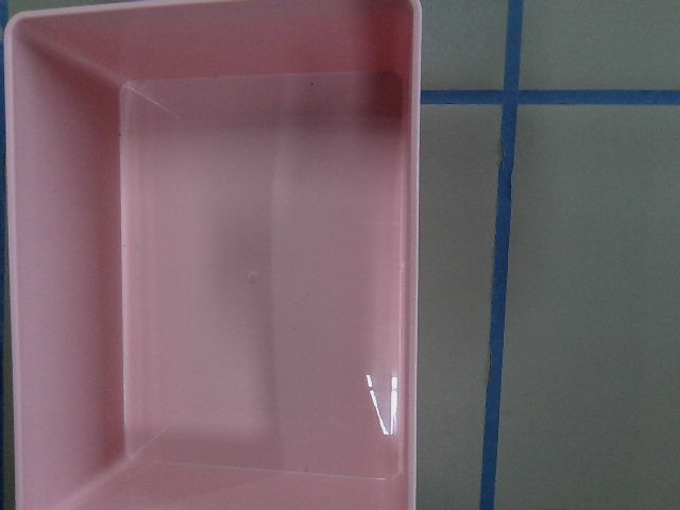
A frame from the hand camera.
Q1. depth of the surface at 165,373
Give it in meters. Tell me briefly.
A1. The surface at 165,373 sits about 0.391 m away.

Q2. Find the distance between the surface at 165,373 and the surface at 185,192. Give it in meters. Tell me briefly.
A2. It's about 0.144 m.

Q3. What's the camera depth reading for the surface at 136,121? Give it in meters. Tell me briefly.
A3. Approximately 0.383 m.

Q4. What's the camera depth reading for the surface at 587,154? Give it in meters. Tell me briefly.
A4. That's 0.343 m.

Q5. How distant is the surface at 136,121 from the surface at 226,346? Give it in meters. Tell me briefly.
A5. Roughly 0.189 m.

Q6. From the viewpoint of this shot, is the surface at 173,243 under 0.9 m away?
A6. yes

Q7. Checking: how far is the surface at 226,346 from my camera right now? Give it in meters. Tell me briefly.
A7. The camera is 0.383 m from the surface at 226,346.

